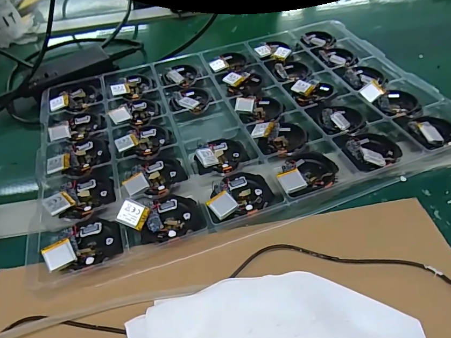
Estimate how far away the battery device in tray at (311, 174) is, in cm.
31.3
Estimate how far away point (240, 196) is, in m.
0.297
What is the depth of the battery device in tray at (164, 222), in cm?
28.6
